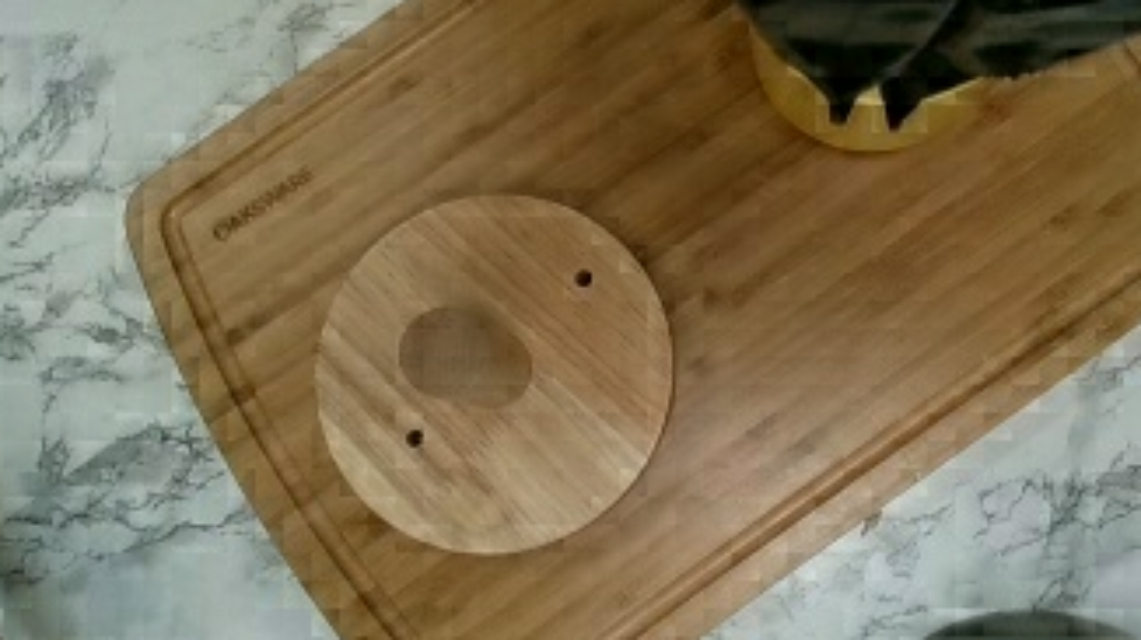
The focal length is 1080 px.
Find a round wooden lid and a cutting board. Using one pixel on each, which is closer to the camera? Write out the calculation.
Round wooden lid: pixel (495, 372), depth ≈ 37.7 cm
Cutting board: pixel (897, 316), depth ≈ 44.6 cm
Depths: 37.7 < 44.6
Answer: round wooden lid
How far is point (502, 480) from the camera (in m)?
0.418
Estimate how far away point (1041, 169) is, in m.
0.451
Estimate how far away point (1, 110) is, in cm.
50.0
